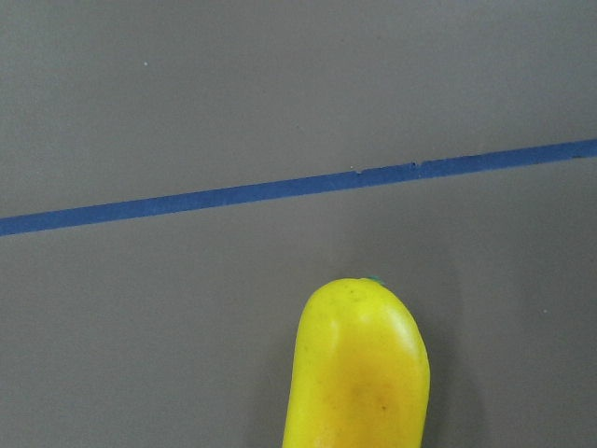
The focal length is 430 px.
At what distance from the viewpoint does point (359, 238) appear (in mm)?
234

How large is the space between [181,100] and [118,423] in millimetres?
178

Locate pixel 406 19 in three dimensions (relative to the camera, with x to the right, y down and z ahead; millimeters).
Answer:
(62, -119, 249)

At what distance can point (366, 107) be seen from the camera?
0.243 m

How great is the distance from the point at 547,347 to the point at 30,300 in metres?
0.276

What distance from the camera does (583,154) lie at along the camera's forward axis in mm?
236

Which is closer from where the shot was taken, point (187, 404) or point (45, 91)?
point (187, 404)

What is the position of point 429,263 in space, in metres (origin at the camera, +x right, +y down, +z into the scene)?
(0.070, 0.020, 0.231)

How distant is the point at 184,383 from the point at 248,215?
9.5cm

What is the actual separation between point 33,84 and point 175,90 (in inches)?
3.31

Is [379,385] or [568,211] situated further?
[568,211]

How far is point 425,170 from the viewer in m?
0.238

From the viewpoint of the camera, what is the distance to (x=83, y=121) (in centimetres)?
24.7

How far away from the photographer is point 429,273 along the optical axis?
0.757ft

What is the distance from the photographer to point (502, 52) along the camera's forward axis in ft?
0.804

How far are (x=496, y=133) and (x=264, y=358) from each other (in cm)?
17.6

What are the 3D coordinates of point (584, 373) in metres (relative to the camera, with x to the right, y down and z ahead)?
(0.147, 0.076, 0.221)

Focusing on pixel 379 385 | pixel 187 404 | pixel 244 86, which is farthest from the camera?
pixel 244 86

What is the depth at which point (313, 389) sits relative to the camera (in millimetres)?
182

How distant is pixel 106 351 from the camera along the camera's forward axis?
231 mm

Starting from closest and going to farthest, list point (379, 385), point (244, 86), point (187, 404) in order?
point (379, 385) → point (187, 404) → point (244, 86)

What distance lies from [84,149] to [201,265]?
0.094 metres
